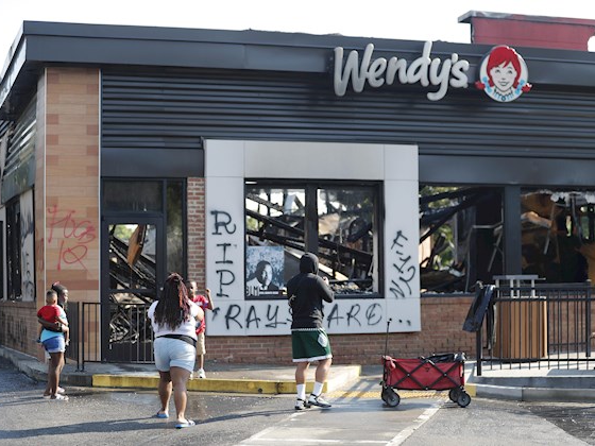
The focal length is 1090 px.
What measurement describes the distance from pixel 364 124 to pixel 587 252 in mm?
4895

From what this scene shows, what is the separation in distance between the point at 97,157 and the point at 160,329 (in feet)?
21.4

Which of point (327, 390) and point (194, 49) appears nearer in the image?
point (327, 390)

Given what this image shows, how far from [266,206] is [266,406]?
5.56 meters

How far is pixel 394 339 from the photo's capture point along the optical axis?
1816 centimetres

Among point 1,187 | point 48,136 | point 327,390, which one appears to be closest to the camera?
point 327,390

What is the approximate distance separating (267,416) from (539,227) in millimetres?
9067

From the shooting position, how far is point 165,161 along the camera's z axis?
17.5m

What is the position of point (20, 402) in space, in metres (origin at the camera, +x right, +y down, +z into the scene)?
(-3.42, 2.22, 13.54)

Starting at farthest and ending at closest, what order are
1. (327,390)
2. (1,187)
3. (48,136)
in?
(1,187), (48,136), (327,390)

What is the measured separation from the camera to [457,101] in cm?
1878

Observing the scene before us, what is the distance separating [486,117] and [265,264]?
4656mm

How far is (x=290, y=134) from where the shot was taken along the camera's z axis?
17985 mm

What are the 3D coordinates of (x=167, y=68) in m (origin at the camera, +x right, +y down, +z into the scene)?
(-2.08, -2.47, 17.50)

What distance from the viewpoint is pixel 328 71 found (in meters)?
18.0

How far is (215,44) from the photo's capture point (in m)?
17.5

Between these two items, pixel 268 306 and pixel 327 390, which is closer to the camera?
pixel 327 390

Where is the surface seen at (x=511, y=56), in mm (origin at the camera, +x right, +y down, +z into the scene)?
(3664, -2845, 18713)

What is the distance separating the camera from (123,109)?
57.1 feet

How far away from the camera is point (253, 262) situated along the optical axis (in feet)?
58.5

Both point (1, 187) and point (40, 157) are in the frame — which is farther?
point (1, 187)

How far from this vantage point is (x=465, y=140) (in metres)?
18.7

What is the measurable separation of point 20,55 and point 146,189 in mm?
2958
